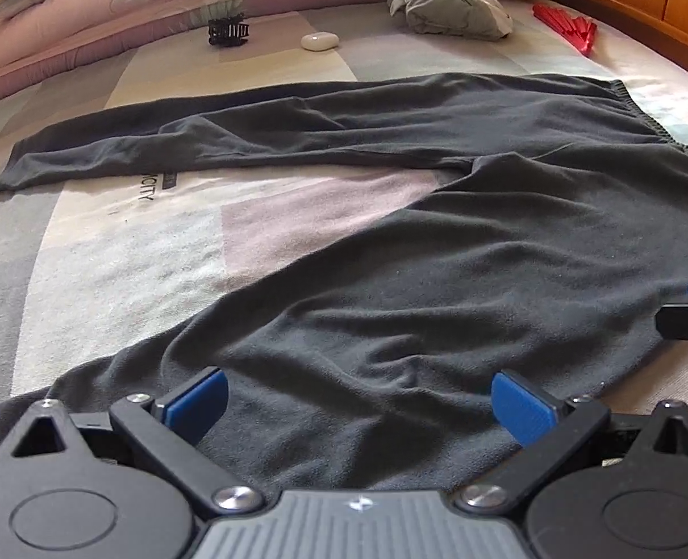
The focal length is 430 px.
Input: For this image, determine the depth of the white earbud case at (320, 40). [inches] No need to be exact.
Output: 22 in
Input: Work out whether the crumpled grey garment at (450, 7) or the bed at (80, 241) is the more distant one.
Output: the crumpled grey garment
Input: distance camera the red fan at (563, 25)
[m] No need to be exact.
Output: 0.64 m
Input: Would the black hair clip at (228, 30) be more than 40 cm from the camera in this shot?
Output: yes
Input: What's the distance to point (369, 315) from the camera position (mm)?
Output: 238 mm
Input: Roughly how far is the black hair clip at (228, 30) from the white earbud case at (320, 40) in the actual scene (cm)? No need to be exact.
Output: 18 cm
